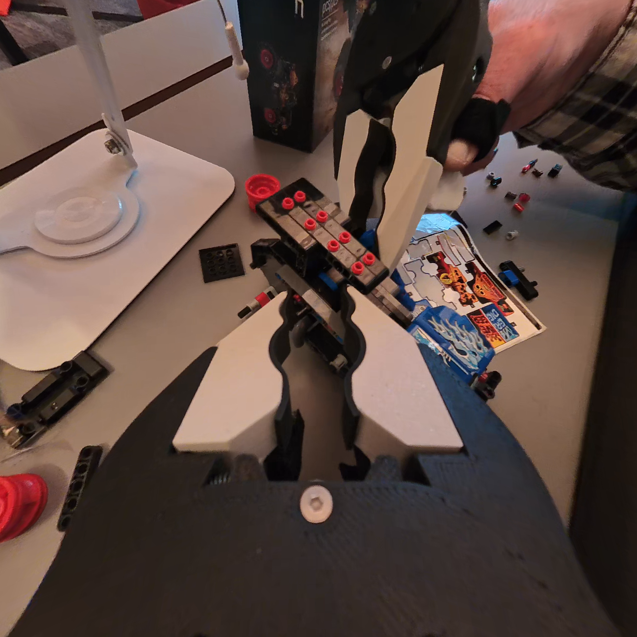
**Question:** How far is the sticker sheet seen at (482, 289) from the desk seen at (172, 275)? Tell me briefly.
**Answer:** About 0.258 meters, straight-line.

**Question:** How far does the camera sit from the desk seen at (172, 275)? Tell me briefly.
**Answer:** Roughly 0.213 meters.

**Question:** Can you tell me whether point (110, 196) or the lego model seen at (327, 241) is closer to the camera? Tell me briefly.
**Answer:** The lego model seen at (327, 241) is closer.

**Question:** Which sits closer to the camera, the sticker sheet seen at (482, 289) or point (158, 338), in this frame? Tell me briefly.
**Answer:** The closer one is point (158, 338).

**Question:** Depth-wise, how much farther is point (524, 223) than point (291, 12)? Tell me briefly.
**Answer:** 0.067 meters more distance.

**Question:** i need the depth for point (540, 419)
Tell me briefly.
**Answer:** It's 0.185 meters away.

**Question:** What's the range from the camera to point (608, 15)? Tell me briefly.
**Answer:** Maybe 0.145 meters.

